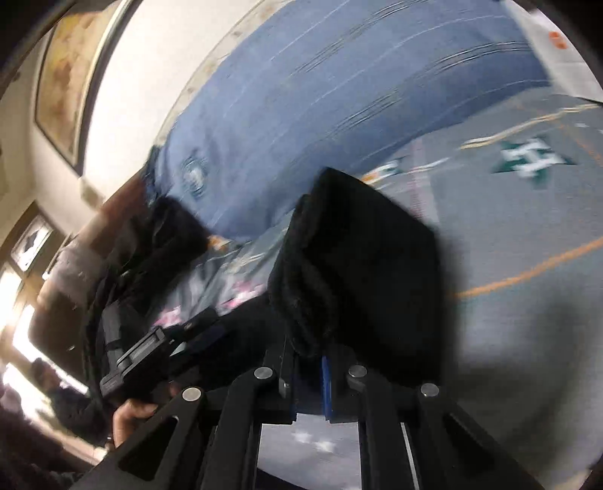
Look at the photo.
Tell me the distance from the viewpoint to the spot at pixel (134, 389).
Options: 7 inches | 13 inches
Answer: 7 inches
If I'm looking through this camera, how far away is the spot at pixel (407, 414)?
Options: 9 inches | 17 inches | 4 inches | 2 inches
Answer: 2 inches
Which is closer to the camera if you compare the spot at pixel (496, 287) and the spot at pixel (134, 107)?
Options: the spot at pixel (496, 287) | the spot at pixel (134, 107)
Answer: the spot at pixel (496, 287)
Given the spot at pixel (262, 194) and the spot at pixel (398, 170), return the one farther from the camera.
Options: the spot at pixel (398, 170) | the spot at pixel (262, 194)
Answer: the spot at pixel (262, 194)
